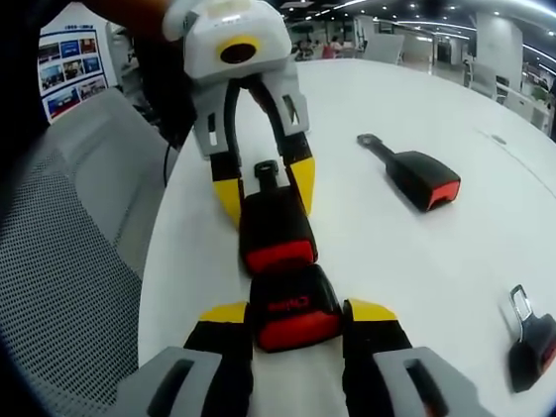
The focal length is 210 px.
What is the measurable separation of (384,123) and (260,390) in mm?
390

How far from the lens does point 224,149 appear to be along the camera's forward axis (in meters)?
0.16

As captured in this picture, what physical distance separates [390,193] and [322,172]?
0.258 ft

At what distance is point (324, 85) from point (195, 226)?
62.9cm

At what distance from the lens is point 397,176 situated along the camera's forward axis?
185mm

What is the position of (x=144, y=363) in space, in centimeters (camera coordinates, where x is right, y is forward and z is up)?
(-10.5, 10.2, -11.6)

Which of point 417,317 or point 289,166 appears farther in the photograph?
point 289,166

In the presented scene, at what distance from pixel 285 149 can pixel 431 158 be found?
14.8 cm

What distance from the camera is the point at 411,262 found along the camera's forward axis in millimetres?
128

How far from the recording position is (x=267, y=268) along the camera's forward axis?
5.23 inches

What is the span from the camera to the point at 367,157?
23.5 centimetres

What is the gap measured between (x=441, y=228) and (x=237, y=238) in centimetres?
18.1

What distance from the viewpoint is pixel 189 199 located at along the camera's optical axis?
24.1 centimetres

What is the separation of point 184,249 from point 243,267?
6.7 cm

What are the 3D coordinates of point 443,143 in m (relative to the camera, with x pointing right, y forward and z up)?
(0.255, 0.241, 0.105)

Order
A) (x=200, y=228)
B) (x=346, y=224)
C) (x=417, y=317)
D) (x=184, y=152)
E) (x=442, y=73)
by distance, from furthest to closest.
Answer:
(x=442, y=73)
(x=184, y=152)
(x=200, y=228)
(x=346, y=224)
(x=417, y=317)

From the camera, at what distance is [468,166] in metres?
0.19

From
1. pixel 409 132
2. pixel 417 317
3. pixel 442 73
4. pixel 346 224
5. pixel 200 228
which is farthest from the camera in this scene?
pixel 442 73

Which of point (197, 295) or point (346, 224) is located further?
point (346, 224)

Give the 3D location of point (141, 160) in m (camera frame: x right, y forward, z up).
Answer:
(-0.231, 0.294, 0.080)

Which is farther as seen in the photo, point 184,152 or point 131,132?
point 184,152

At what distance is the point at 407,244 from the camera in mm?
140

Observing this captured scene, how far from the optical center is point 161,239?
0.652ft
